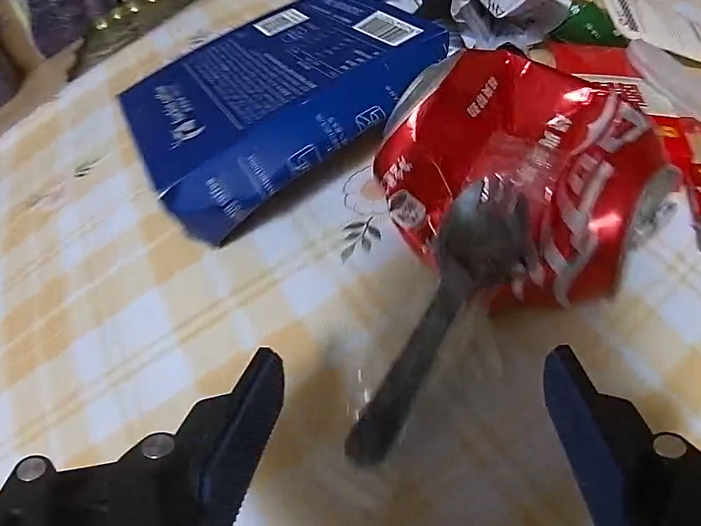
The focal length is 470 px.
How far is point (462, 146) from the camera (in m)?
0.164
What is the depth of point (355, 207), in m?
0.206
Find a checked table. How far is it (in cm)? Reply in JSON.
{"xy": [31, 303], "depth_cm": 19.1}
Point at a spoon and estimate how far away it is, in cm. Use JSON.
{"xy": [437, 326], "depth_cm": 14.5}
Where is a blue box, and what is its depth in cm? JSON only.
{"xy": [276, 104], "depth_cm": 19.1}
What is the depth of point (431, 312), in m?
0.148
